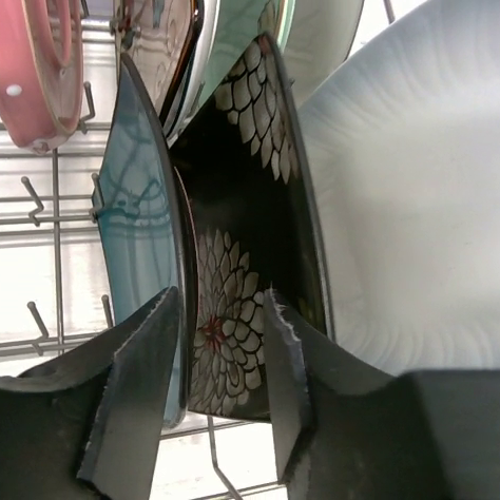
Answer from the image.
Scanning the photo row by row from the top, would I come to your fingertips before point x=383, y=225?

No.

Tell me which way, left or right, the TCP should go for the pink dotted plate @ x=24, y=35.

Left, that's it.

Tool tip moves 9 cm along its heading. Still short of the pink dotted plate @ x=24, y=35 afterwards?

yes

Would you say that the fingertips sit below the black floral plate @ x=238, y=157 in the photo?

Yes.

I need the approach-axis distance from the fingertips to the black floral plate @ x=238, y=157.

Around 12.4 cm forward.

